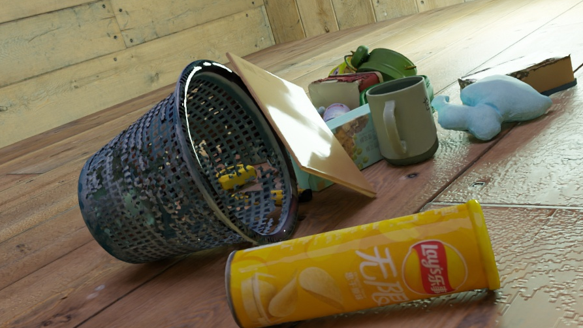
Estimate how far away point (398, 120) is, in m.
0.773
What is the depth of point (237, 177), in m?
0.930
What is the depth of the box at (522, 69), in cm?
96.7
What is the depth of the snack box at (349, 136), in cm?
86.3
